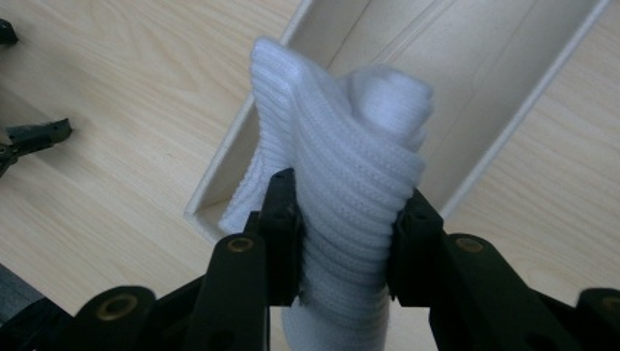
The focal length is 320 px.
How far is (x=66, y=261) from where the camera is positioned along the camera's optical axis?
0.287m

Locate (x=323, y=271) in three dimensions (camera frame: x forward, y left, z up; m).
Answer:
(0.084, -0.004, -0.025)

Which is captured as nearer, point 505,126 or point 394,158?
point 394,158

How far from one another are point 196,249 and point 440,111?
0.725 ft

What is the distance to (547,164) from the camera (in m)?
0.225

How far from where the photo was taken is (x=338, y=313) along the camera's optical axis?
85mm

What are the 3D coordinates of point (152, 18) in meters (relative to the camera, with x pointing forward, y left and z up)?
(0.258, 0.128, 0.128)

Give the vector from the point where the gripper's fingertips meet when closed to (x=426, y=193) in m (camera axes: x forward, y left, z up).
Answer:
(0.122, -0.077, -0.007)

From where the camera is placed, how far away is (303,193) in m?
0.086

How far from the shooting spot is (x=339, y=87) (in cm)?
9.1

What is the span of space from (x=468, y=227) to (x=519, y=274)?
0.164 ft

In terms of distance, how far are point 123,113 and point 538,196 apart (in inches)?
13.10

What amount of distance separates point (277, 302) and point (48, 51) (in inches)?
12.72

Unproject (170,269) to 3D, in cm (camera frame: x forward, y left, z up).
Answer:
(27.1, 11.9, -8.1)

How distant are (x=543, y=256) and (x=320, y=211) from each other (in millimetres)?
228

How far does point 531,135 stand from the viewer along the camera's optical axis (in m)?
0.225

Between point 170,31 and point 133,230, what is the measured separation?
0.170 meters

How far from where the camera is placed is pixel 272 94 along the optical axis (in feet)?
0.308

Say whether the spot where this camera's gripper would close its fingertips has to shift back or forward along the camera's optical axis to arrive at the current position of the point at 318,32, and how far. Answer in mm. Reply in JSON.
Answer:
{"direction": "forward", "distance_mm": 64}

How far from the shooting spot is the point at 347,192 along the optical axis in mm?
78

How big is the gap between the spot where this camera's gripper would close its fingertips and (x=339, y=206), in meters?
0.033

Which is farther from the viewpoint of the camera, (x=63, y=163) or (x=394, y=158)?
(x=63, y=163)

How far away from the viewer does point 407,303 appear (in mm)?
81

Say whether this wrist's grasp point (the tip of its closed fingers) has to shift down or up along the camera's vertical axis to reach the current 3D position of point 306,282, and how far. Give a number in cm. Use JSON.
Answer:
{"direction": "down", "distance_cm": 2.3}

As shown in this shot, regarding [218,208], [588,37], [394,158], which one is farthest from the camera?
[588,37]

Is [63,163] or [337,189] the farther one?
[63,163]

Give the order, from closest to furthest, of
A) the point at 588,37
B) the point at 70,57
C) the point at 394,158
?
the point at 394,158
the point at 588,37
the point at 70,57
